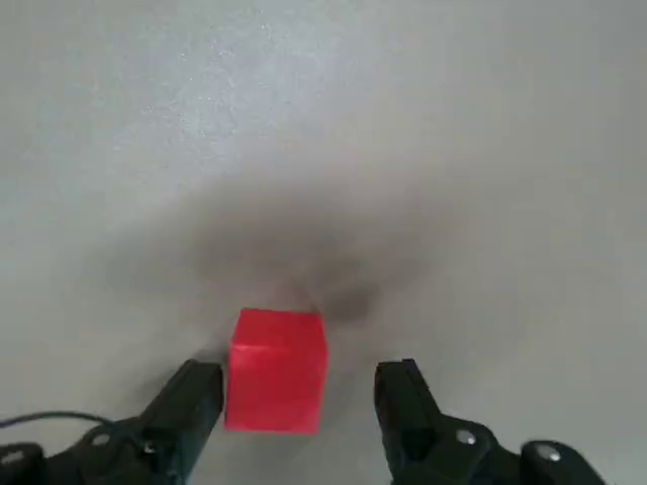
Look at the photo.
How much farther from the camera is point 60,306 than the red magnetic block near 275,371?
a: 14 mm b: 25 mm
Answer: b
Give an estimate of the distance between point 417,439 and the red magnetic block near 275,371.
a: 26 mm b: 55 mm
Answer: b
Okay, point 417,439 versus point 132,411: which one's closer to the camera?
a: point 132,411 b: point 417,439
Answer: b
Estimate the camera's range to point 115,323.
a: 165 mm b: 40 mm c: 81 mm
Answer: a
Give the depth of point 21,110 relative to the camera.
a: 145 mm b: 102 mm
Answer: a
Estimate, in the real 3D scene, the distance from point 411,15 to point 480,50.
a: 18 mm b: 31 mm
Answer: b
